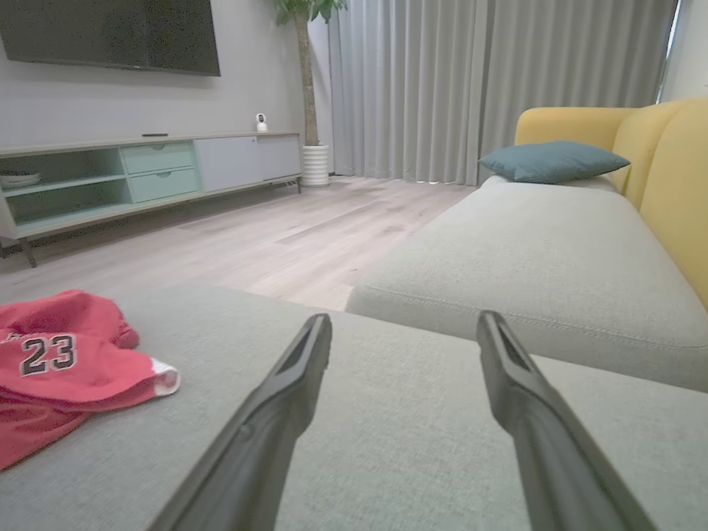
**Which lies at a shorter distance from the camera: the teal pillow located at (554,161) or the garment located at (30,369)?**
the garment

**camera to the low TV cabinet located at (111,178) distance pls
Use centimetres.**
roughly 202 centimetres

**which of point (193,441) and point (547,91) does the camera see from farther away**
point (547,91)

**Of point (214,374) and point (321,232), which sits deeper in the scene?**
point (321,232)

